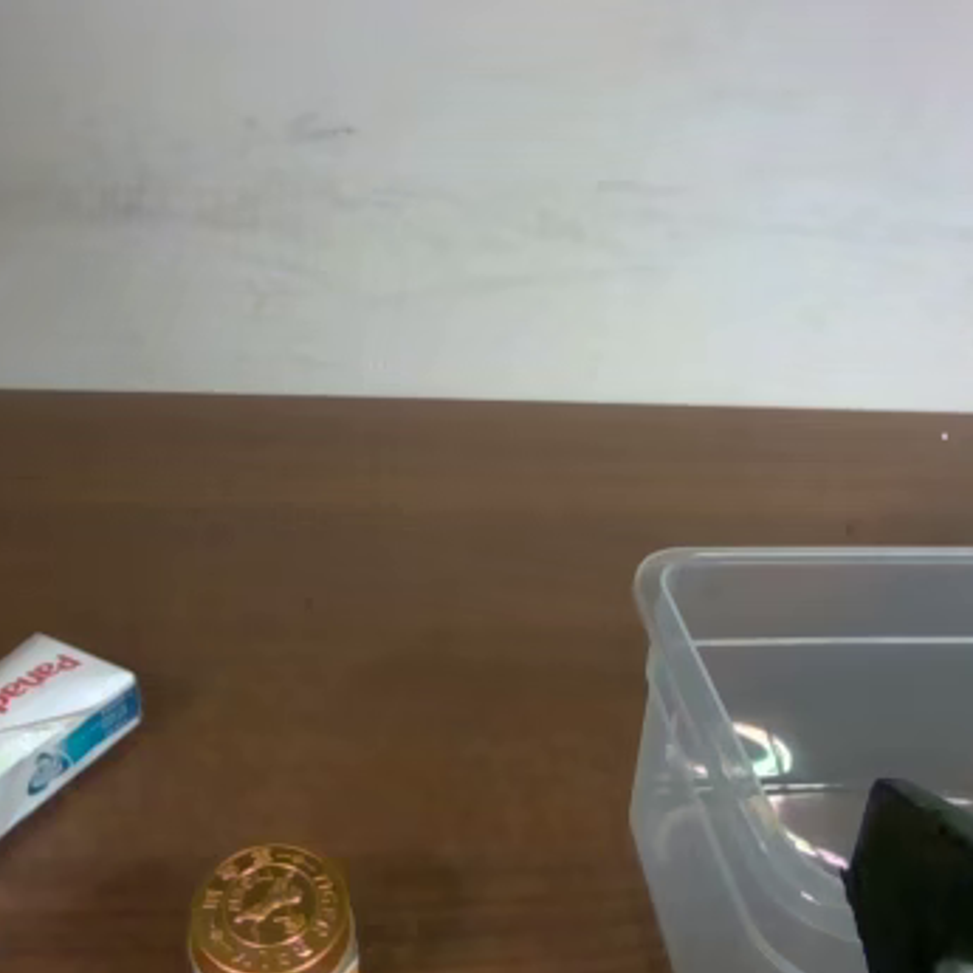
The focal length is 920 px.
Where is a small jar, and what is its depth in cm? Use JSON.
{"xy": [277, 960], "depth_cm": 21.5}
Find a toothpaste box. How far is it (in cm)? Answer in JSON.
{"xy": [38, 717], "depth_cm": 31.1}
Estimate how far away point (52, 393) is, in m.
0.629
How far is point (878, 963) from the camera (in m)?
0.091
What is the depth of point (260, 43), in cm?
54.0
